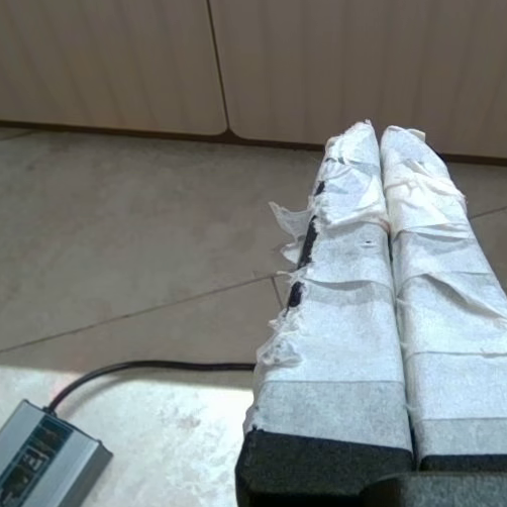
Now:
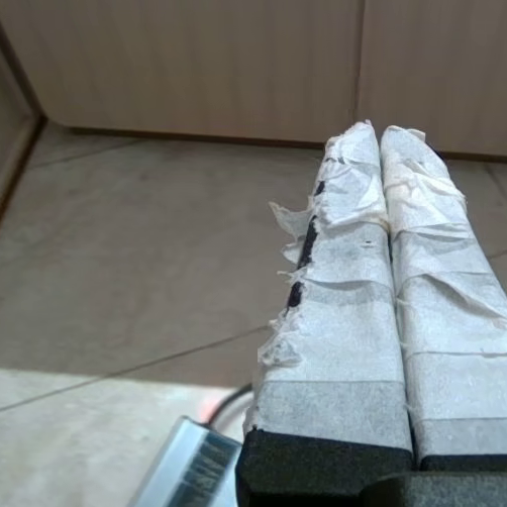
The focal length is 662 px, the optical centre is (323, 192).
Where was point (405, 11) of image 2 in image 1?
[251, 3]
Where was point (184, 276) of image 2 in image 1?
[55, 264]
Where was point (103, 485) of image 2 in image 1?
out of view
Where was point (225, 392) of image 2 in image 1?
[75, 377]
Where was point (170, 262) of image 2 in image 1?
[44, 250]
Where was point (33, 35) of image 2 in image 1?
out of view
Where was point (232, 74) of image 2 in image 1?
[101, 65]
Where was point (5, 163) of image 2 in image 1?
out of view
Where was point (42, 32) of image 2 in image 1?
out of view
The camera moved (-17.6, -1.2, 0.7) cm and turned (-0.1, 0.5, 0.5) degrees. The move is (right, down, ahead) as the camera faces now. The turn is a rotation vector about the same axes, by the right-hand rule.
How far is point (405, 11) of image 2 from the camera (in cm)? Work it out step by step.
Same point in image 1: (251, 3)
Lens distortion: small
Corrected for the turn = (251, 3) rotated by (0.1, -0.5, -0.5) degrees = (243, 2)
Disparity in x = 243 - 405 = -162 px
Pixels from centre = 243 - 323 = -80 px
Depth = (focal length × move right - pixels from centre × move ahead) / disparity = (662 × (-17.6) - (-80) × 0.7) / (-162) = (-11651.2 - (-56)) / (-162) = -11595.2 / (-162) = 71.6 cm
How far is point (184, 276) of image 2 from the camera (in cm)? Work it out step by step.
Same point in image 1: (55, 264)
Lens distortion: small
Corrected for the turn = (55, 264) rotated by (0.1, -0.5, -0.5) degrees = (49, 265)
Disparity in x = 49 - 184 = -135 px
Pixels from centre = 49 - 323 = -274 px
Depth = (focal length × move right - pixels from centre × move ahead) / disparity = (662 × (-17.6) - (-274) × 0.7) / (-135) = (-11651.2 - (-191.8)) / (-135) = -11459.4 / (-135) = 84.9 cm
